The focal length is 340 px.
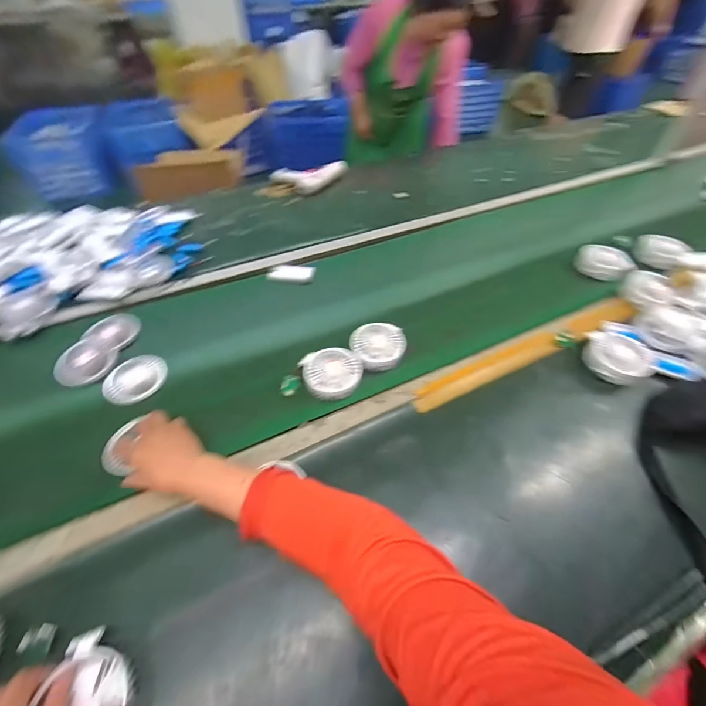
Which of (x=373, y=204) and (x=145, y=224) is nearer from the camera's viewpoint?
(x=145, y=224)

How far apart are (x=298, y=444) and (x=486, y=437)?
11.21 inches

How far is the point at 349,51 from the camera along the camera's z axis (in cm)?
146.1

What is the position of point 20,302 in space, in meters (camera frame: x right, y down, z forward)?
(-0.630, -0.096, 0.653)

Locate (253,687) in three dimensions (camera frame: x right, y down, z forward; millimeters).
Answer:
(-106, 353, 364)

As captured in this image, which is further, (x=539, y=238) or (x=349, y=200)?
(x=349, y=200)

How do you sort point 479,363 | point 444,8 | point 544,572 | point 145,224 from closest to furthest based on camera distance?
point 544,572 → point 479,363 → point 145,224 → point 444,8

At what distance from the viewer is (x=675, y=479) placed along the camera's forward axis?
1.699ft

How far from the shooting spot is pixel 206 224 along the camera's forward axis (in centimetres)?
86.9

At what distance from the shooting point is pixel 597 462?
0.497 meters

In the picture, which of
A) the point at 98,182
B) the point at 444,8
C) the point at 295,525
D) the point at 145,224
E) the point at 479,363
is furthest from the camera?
the point at 98,182

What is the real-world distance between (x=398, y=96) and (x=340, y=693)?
1809 mm

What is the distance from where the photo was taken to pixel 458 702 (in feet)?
0.630

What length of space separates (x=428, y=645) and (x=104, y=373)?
61.1cm

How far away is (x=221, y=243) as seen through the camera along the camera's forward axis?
32.98 inches

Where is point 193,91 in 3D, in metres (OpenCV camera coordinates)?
(-1.000, -1.638, 2.157)

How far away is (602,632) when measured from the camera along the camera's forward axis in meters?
0.381

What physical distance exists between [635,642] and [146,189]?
148.2cm

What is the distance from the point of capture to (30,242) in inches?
30.09

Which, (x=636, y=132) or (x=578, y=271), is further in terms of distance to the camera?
(x=636, y=132)

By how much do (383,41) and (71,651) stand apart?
1903mm

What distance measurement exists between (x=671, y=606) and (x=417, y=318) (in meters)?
0.548

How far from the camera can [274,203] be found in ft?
3.040
